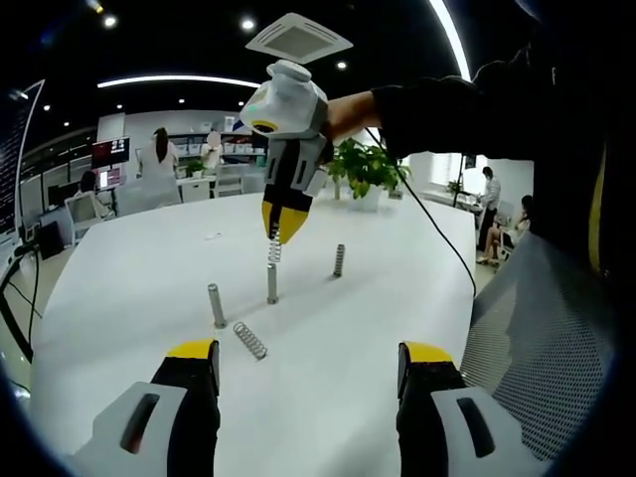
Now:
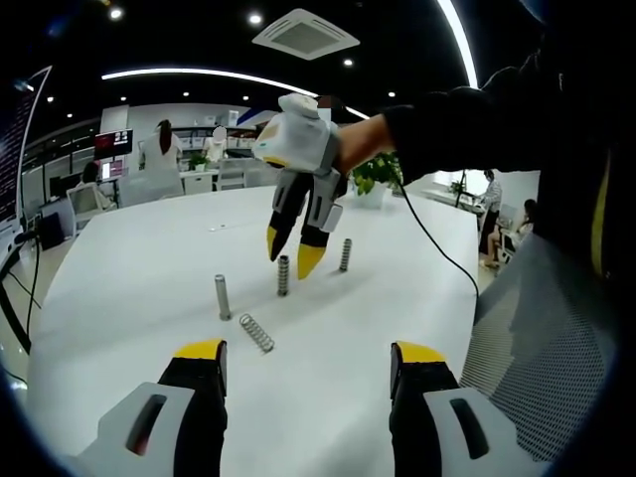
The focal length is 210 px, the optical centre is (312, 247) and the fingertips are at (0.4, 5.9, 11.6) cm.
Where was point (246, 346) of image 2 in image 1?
[240, 354]
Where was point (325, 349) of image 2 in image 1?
[318, 355]
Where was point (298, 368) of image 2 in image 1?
[291, 374]
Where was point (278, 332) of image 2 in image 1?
[272, 339]
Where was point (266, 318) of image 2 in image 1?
[260, 325]
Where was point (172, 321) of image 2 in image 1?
[168, 329]
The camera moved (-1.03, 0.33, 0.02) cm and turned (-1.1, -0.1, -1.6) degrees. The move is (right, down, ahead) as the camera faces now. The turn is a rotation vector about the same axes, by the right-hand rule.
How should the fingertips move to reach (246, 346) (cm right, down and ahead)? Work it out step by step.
In image 1: (240, 354)
Lens distortion: too large to triangulate
Depth by eye ≈ 19.8 cm
Right of the camera ≈ -7.0 cm
Down from the camera ≈ 10.5 cm
Offset = (right, down, depth) − fingertips = (-7.0, 10.5, 19.8) − (0.4, 5.9, 11.6) = (-7.4, 4.6, 8.2) cm
Would the fingertips close on that exact spot? no
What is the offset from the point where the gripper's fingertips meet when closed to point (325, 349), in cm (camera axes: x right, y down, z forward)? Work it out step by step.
In image 1: (318, 355)
Lens distortion: small
Without the rotation = (318, 355) rotated by (1.1, 0.1, 1.6) degrees = (315, 350)
Disparity in x = 315 − 325 = -10 px
Pixels from centre = 315 − 312 = 3 px
Depth = (focal length × move right − pixels from centre × move ahead) ÷ disparity = (210 × (-1.03) − 3 × 0.02) ÷ (-10) = (-216.3 − 0.06) ÷ (-10) = -216.36 ÷ (-10) = 21.6 cm
Right of the camera ≈ 1.4 cm
Down from the camera ≈ 11.4 cm
Offset = (right, down, depth) − fingertips = (1.4, 11.4, 21.6) − (0.4, 5.9, 11.6) = (1.0, 5.5, 10.0) cm
Would the fingertips close on that exact spot? no
